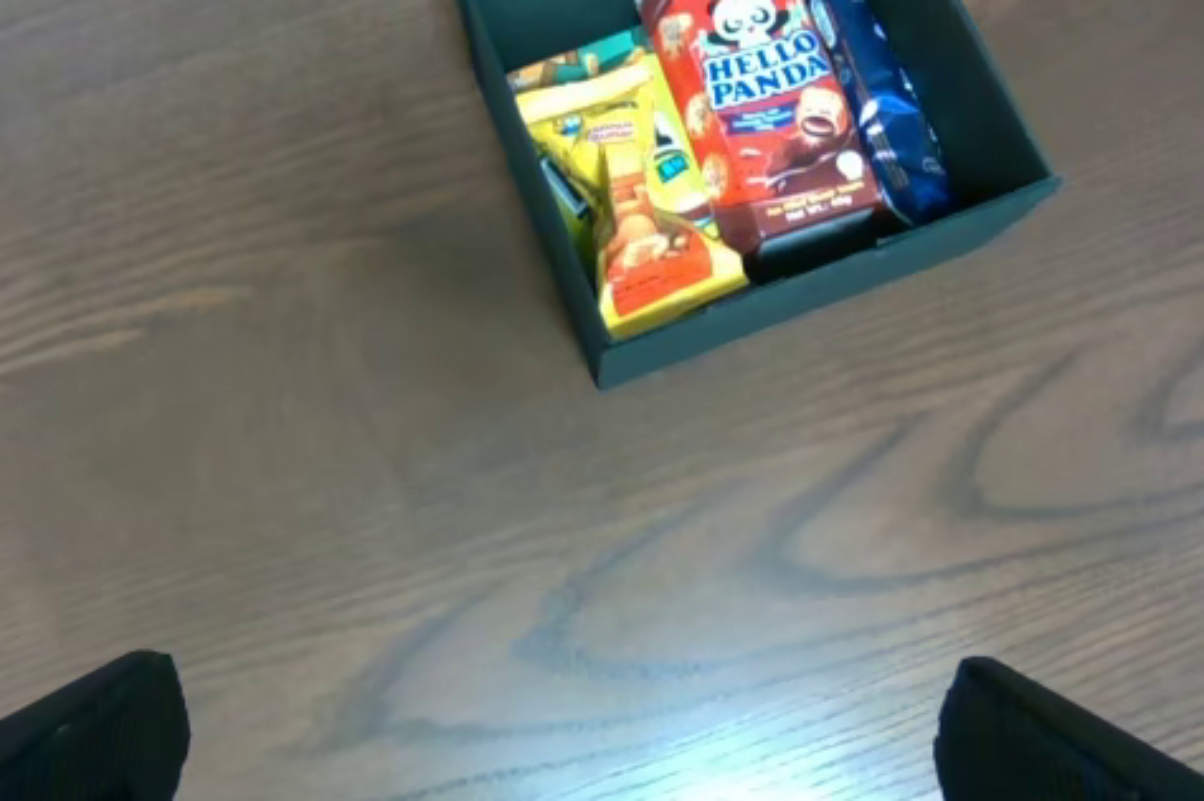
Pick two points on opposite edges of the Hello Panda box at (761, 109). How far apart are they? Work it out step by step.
Real size ≈ 7.0 cm
Endpoints: (691, 136), (838, 81)
Size in pixels = √((838 − 691)² + (136 − 81)²) = 157 px
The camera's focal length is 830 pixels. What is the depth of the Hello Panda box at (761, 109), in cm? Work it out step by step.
Distance from the camera = focal length × real size ÷ size in pixels = 830 × 7.0 ÷ 157 = 37.0 cm
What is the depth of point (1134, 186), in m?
0.41
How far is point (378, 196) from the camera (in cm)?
42.7
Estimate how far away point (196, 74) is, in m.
0.44
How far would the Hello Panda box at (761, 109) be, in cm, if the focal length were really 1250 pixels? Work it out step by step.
Distance from the camera = focal length × real size ÷ size in pixels = 1250 × 7.0 ÷ 157 = 55.7 cm
